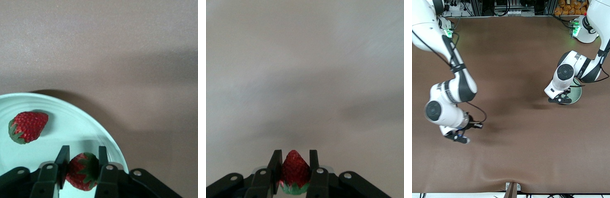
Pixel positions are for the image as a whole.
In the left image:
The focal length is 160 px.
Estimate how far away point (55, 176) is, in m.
0.103
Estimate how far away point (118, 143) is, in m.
0.175
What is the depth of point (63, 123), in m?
0.171
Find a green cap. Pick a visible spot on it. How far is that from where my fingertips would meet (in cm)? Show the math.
Where the fingertips would meet: at (83, 161), depth ≈ 16.4 cm
Green cap: at (92, 168), depth ≈ 14.3 cm
Forward = object depth - fingertip depth = 14.3 - 16.4 = -2.1 cm
Right of the fingertips ≈ 1.0 cm
Down from the fingertips ≈ -0.1 cm
Straight-line distance = √(forward² + right² + down²) = √((-2.1)² + 1.0² + (-0.1)²) = 2.3 cm
